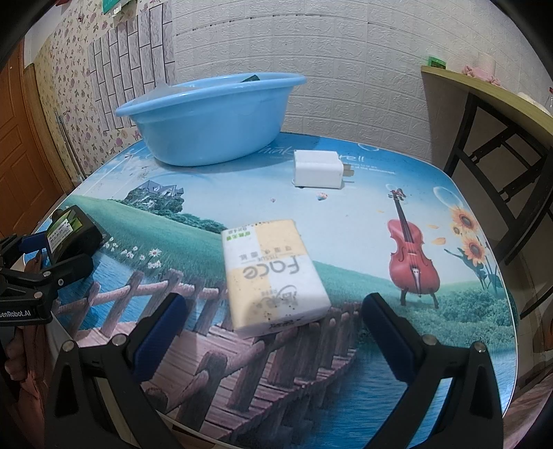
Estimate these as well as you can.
### Can you estimate how wide the white charger block at x=315, y=169 actually is? Give it in metres. Answer in JSON.
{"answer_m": 0.046}

### Estimate the camera's range to the white charger block at x=315, y=169. Give it in metres. Answer in JSON.
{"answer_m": 0.180}

